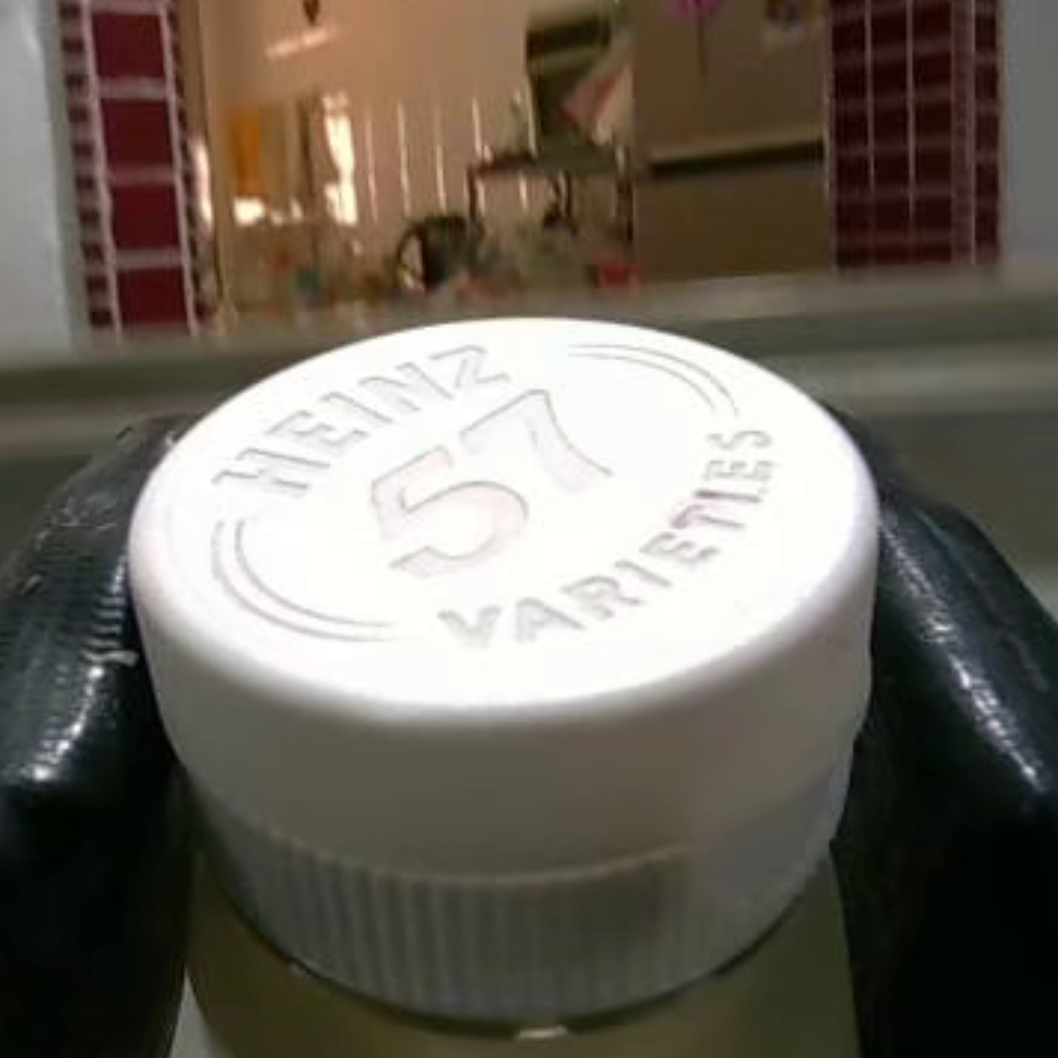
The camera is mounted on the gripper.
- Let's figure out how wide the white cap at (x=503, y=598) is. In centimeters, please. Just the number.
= 3.6
